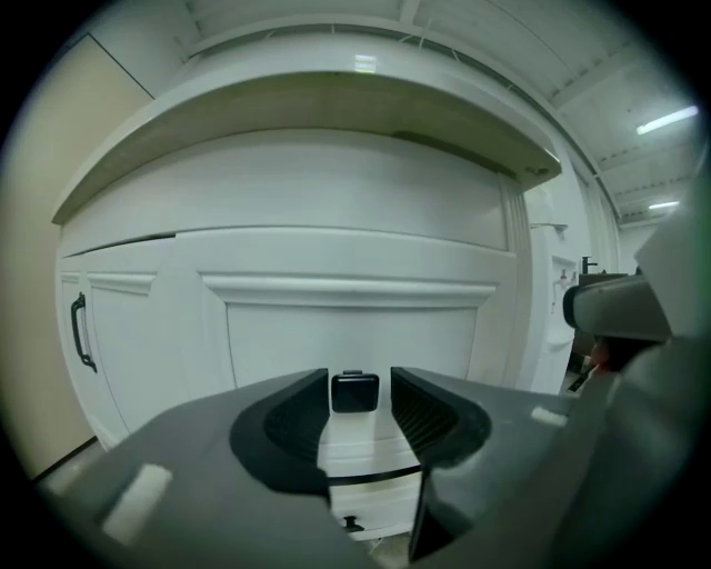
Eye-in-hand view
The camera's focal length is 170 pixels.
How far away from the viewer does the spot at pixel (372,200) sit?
119 mm
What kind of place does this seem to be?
It is an indoor space with white kitchen-style cabinets and strip lights on a white ceiling.
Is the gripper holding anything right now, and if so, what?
No, nothing clearly held
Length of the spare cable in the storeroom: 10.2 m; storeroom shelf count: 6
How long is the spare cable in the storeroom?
10.2 m
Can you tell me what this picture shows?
A fisheye view past two dark gripper jaws toward white panelled cabinetry with black hardware, under a ceiling with bright strip lights.
